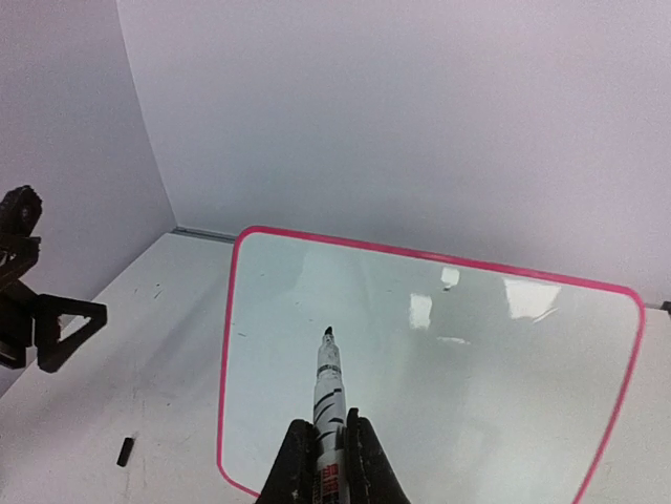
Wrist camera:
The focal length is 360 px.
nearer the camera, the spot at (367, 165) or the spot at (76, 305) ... the spot at (76, 305)
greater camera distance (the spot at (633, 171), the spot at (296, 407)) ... the spot at (633, 171)
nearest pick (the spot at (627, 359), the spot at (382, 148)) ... the spot at (627, 359)
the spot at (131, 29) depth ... 594 mm
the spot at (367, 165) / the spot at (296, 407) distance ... 417 mm
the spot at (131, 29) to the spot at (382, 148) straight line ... 596 mm
